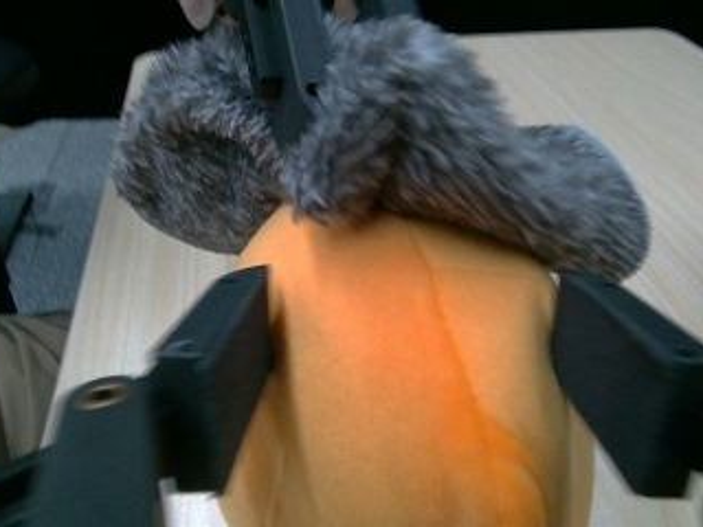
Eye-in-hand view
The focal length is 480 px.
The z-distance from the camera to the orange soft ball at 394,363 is 9.3 cm.
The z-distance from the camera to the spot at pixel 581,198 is 10.1 cm.
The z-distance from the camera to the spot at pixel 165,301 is 25.5 cm.
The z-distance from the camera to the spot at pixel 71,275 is 114.4 cm.
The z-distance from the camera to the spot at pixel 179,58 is 11.9 cm.
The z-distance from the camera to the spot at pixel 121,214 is 30.3 cm.
